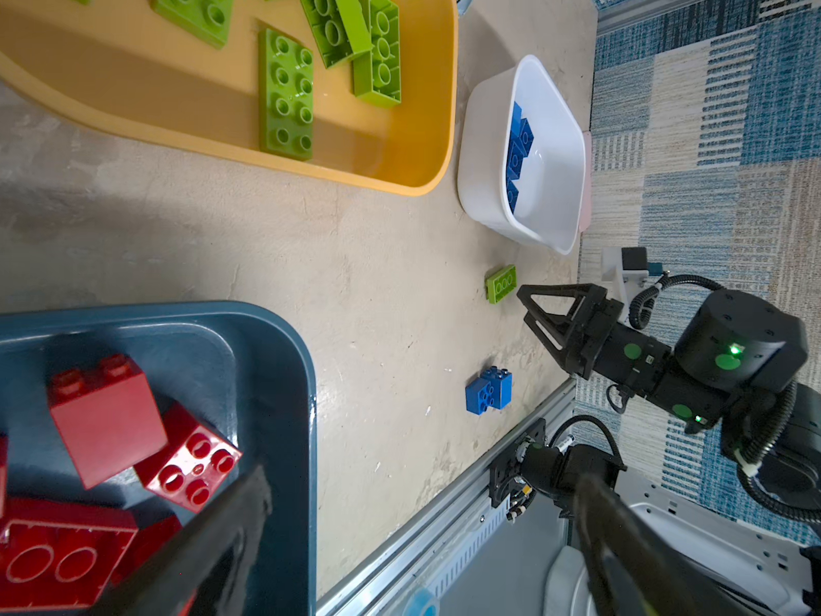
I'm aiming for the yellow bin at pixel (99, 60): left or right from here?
Left.
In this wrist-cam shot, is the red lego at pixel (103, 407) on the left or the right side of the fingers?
Left.
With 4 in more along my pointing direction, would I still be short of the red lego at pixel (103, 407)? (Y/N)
N.
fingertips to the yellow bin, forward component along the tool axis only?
4.8 in.
